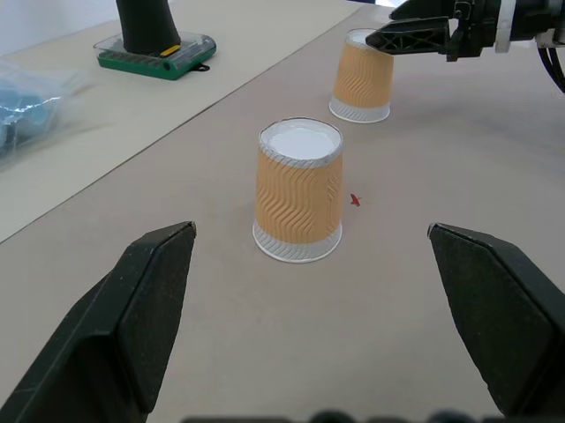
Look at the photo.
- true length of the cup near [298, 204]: 100 millimeters
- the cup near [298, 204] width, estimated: 56 millimeters
